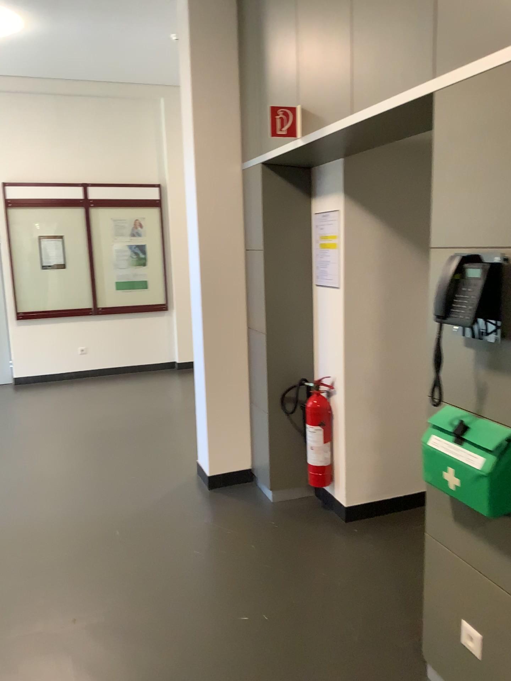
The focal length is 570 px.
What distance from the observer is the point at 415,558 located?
9.48 ft

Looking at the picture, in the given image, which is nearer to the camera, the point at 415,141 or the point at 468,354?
the point at 468,354

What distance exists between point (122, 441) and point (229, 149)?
2.54 m

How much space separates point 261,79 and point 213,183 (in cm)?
68

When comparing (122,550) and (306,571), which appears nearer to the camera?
(306,571)

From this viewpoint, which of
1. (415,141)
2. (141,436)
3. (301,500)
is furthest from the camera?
(141,436)

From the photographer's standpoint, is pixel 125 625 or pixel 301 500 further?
pixel 301 500

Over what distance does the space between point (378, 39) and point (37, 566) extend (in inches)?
114

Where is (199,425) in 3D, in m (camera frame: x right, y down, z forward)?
(-0.37, 0.63, 3.86)

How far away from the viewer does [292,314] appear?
3.44 meters

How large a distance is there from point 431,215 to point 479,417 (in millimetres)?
654

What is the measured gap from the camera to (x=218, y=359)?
376 centimetres

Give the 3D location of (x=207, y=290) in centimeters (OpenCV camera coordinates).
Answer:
(-31, -28, 373)

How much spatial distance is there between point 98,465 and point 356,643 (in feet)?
8.13

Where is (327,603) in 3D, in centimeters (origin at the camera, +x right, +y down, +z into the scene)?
(33, 122, 256)

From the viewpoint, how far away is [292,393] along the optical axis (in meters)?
3.52

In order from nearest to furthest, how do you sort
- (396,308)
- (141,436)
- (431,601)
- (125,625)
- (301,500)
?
(431,601), (125,625), (396,308), (301,500), (141,436)

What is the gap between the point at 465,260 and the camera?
1.61 m

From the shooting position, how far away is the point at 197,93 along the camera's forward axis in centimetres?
347

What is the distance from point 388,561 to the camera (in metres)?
2.88

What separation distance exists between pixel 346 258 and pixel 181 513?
1.81m

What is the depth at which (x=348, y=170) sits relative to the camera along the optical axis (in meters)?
2.99

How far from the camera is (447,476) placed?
1697mm
